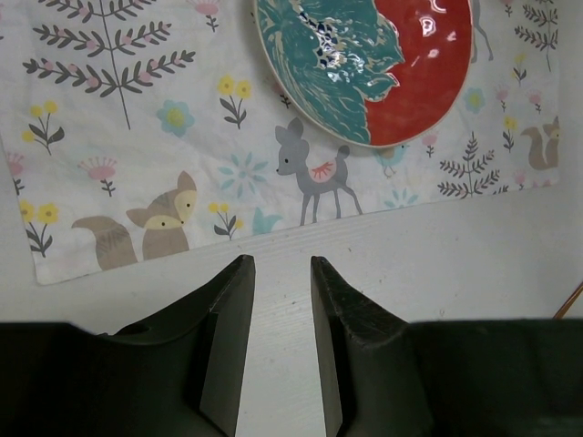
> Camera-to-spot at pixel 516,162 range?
Looks like 406 millimeters.
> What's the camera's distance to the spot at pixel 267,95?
294 millimeters from the camera.
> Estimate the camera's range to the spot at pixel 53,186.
Depth: 249 millimeters.
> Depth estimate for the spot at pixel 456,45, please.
The depth is 337 millimeters.
